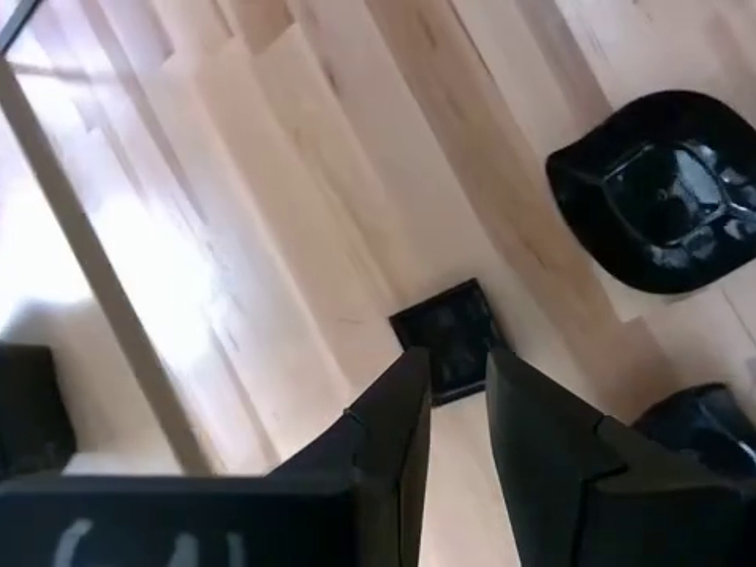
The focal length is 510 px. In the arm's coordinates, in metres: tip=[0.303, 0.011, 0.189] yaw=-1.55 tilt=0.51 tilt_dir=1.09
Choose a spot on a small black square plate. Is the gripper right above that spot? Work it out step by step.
Small black square plate: at (446, 327)
Going straight down, the gripper lands at: (591, 289)
Error right in the image ≈ -0.080 m
Error up in the image ≈ -0.025 m
Image right, in the arm's axes = (cos(yaw), sin(yaw)) = (cos(-1.55), sin(-1.55)) = (0.021, -1.000)
Image up, in the arm's axes = (-sin(yaw), cos(yaw)) = (1.000, 0.021)
Move = error right · image right + error up · image up = -0.080 · (0.021, -1.000) + (-0.025) · (1.000, 0.021) = (-0.027, 0.079) m
Goal = tip + move = (0.303, 0.011) + (-0.027, 0.079) = (0.276, 0.090) m
Distance to move = √((-0.027)² + 0.079²) = 0.083 m
Lined up (within 0.02 m)? 0.083 ≥ 0.02, so no
